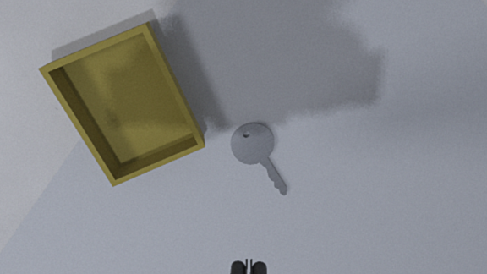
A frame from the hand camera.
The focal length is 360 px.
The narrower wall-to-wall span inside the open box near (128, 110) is 4.5 cm.
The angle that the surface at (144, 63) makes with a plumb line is 90°.
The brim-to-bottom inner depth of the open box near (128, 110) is 1.4 cm.
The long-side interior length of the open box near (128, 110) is 6.0 cm.
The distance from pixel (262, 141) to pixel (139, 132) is 6.7 cm.
